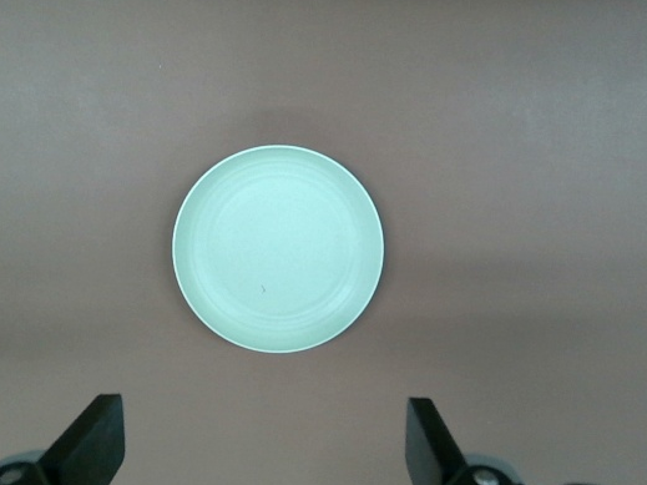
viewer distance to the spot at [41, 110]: 0.498 m
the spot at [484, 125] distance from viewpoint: 0.534 m
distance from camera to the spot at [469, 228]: 0.549 m
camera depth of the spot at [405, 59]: 0.518 m
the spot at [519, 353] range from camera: 0.572 m
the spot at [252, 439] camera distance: 0.565 m
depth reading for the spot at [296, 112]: 0.518 m
